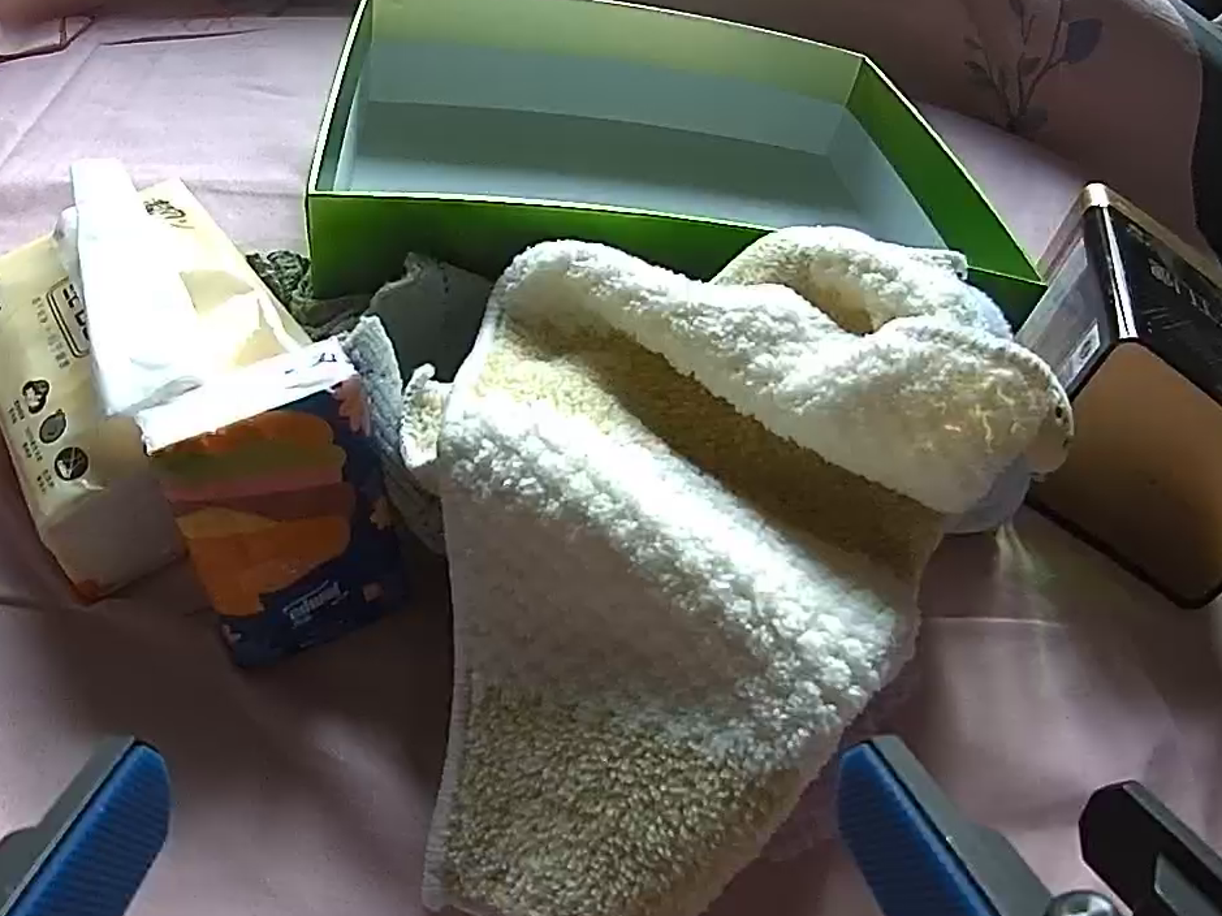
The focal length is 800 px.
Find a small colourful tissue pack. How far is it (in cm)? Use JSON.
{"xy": [266, 461], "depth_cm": 17.0}
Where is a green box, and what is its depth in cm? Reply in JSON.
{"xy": [491, 126], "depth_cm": 37.0}
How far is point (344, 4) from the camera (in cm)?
48.2
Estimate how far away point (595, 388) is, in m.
0.19
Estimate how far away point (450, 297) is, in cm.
22.1
